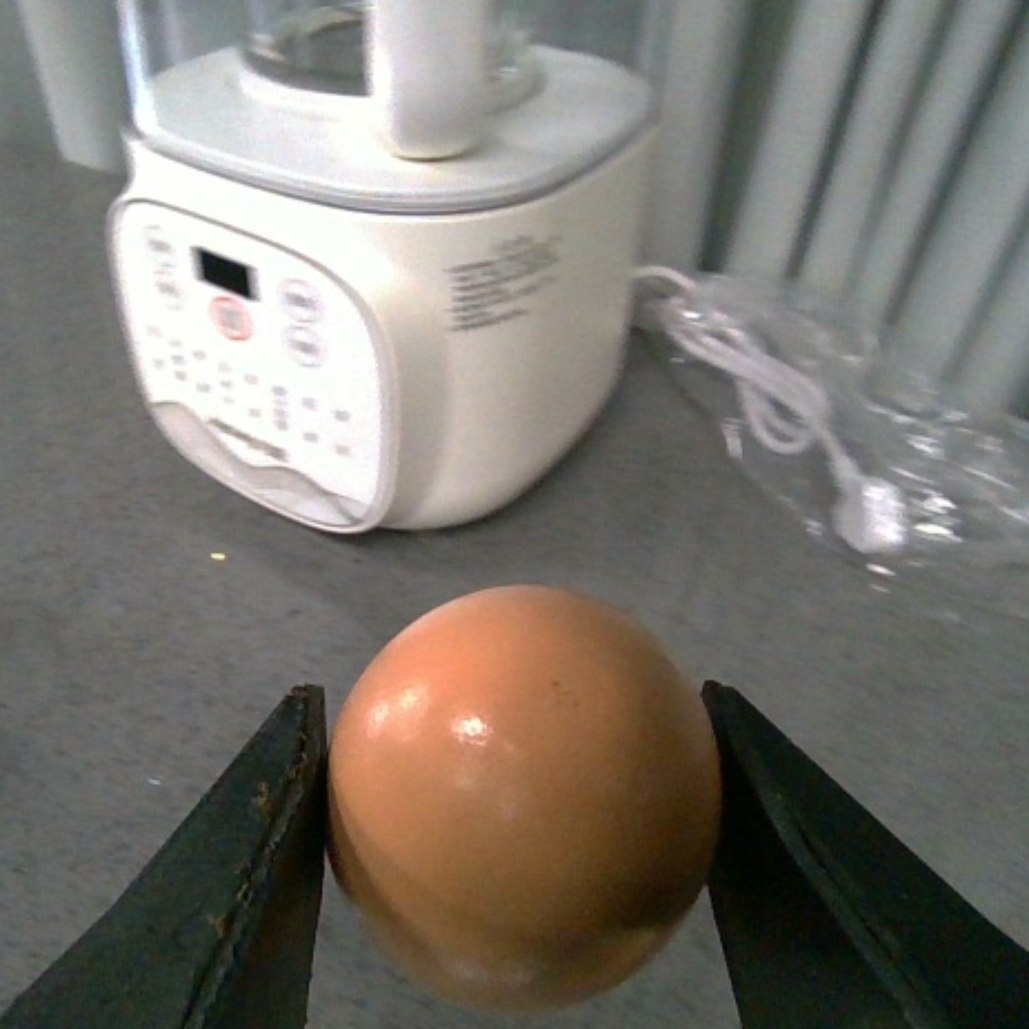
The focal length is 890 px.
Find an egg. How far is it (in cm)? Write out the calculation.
Pixel: (525, 765)
Endpoints: (330, 797), (718, 797)
Size in the image = 718 - 330 = 388 px
Actual size: about 3.7 cm
Depth = focal length * actual size / size in the image = 890 * 3.7 / 388 = 8.5 cm
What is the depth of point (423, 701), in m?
0.08
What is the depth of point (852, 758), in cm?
33.7
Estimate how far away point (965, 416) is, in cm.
43.0
